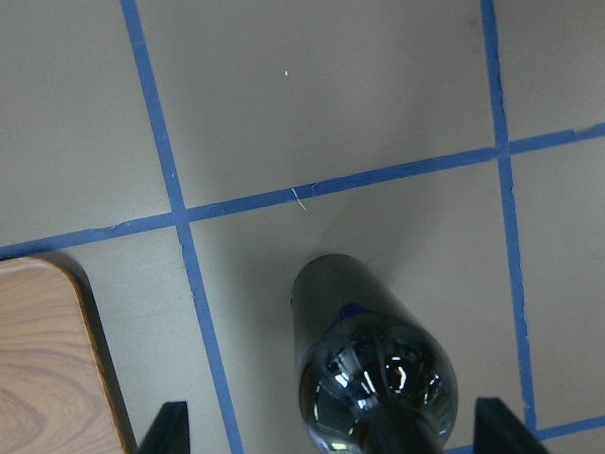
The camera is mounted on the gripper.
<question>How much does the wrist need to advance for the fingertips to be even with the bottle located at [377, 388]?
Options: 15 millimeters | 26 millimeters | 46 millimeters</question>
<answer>15 millimeters</answer>
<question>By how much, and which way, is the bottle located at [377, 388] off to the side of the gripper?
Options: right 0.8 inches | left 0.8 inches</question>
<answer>right 0.8 inches</answer>
